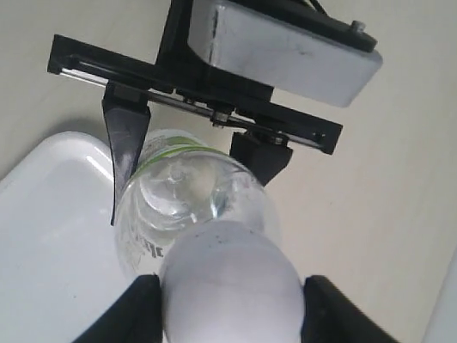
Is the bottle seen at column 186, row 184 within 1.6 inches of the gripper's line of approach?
Yes.
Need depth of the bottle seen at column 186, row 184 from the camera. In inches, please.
6.7 inches.
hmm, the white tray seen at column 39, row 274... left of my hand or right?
Left.
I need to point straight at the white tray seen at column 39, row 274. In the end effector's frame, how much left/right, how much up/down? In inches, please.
5.1 inches to the left and 3.3 inches down.
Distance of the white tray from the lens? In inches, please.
11.6 inches.
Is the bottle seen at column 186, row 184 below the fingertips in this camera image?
No.
